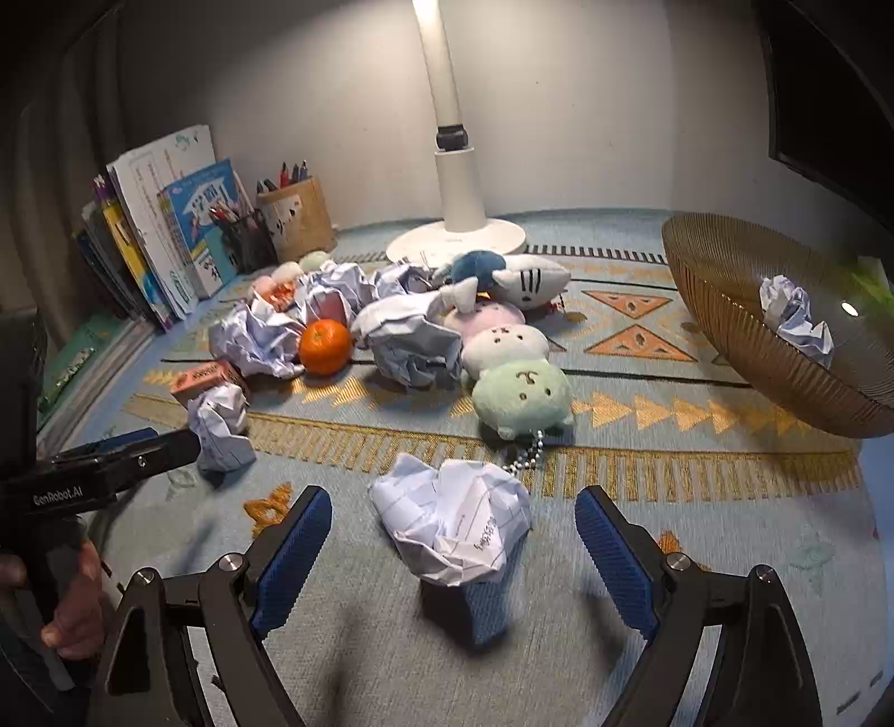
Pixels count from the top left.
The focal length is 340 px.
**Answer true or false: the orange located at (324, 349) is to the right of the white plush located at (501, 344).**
false

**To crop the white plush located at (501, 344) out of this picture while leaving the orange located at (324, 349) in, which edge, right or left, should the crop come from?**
right

